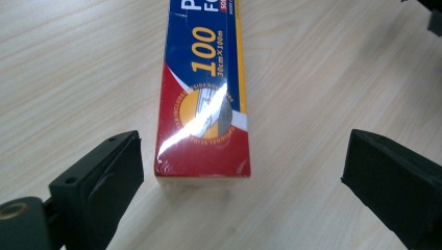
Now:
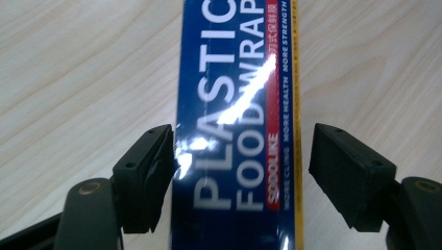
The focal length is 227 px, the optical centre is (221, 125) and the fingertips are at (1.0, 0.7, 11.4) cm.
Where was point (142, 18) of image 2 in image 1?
out of view
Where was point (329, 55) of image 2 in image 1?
[264, 17]
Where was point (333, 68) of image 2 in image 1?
[266, 24]
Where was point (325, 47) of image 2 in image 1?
[261, 12]
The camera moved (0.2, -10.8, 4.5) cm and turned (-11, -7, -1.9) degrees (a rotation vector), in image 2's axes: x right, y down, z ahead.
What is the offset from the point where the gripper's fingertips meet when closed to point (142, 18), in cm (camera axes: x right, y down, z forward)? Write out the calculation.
Match in image 1: out of view, so can't triangulate
Estimated depth ~ 14.5 cm
Right of the camera = (x - centre x) * depth / focal length = (142 - 221) * 14.5 / 227 = -5.0 cm
Down from the camera = (y - centre y) * depth / focal length = (18 - 125) * 14.5 / 227 = -6.8 cm
Offset = (right, down, depth) - fingertips = (-5.0, -6.8, 14.5) - (1.0, 0.7, 11.4) = (-6.0, -7.5, 3.1) cm
Would closing now pinch that exact spot? no
